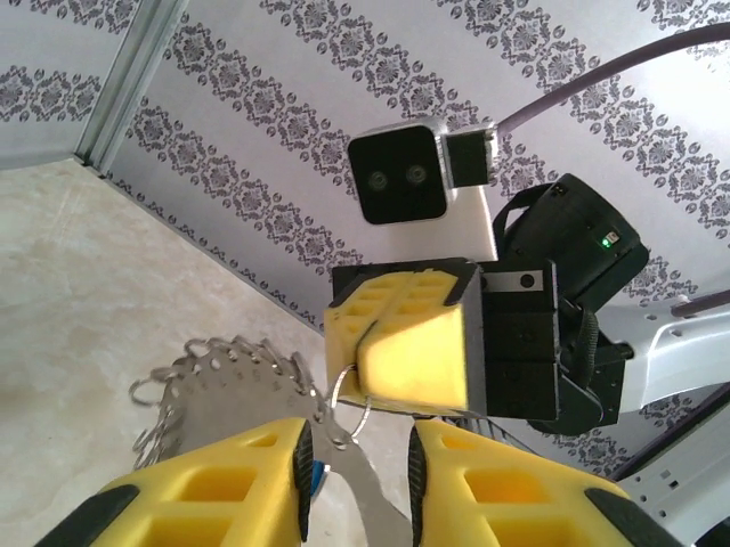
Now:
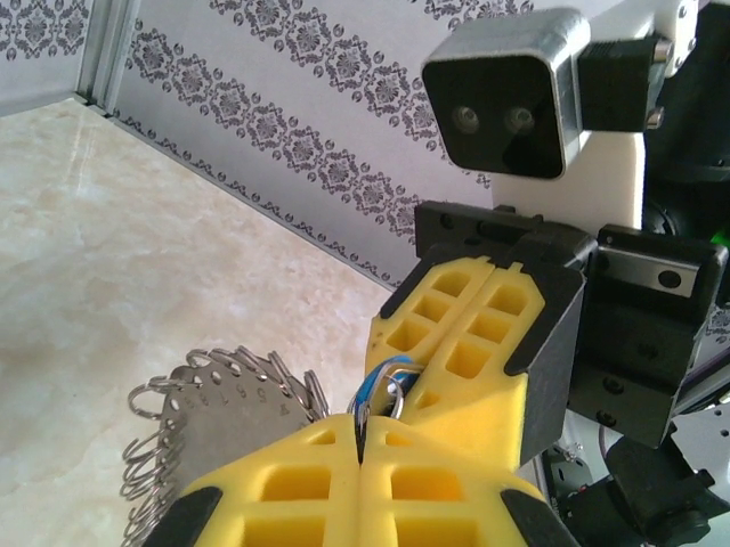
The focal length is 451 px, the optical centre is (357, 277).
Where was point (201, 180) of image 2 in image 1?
[185, 243]
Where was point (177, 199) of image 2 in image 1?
[162, 259]
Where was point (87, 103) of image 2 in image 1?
[84, 164]
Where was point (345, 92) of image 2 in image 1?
[326, 176]
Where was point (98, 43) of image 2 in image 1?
[104, 114]
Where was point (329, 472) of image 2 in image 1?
on the gripper
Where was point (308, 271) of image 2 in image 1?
[281, 336]
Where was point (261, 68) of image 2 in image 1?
[253, 149]
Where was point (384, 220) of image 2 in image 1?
hidden
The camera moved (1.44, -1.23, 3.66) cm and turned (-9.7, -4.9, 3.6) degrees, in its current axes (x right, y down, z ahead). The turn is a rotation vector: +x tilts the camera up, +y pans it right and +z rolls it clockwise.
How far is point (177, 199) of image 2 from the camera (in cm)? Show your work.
In image 1: (162, 259)
Lens distortion: small
With the camera's turn undone = (162, 259) rotated by (9.7, 4.9, -3.6) degrees = (200, 194)
Disparity in x = 200 - 177 = 23 px
Pixels from centre = 200 - 357 = -157 px
Depth = (focal length * move right - pixels from centre * move ahead) / disparity = (451 * 1.44 - (-157) * 3.66) / 23 = (649.44 - (-574.62)) / 23 = 1224.06 / 23 = 53.2 cm
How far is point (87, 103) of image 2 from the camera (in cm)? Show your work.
In image 1: (84, 164)
Lens distortion: small
With the camera's turn undone = (84, 164) rotated by (9.7, 4.9, -3.6) degrees = (112, 103)
Disparity in x = 112 - 87 = 25 px
Pixels from centre = 112 - 357 = -245 px
Depth = (focal length * move right - pixels from centre * move ahead) / disparity = (451 * 1.44 - (-245) * 3.66) / 25 = (649.44 - (-896.7)) / 25 = 1546.14 / 25 = 61.8 cm
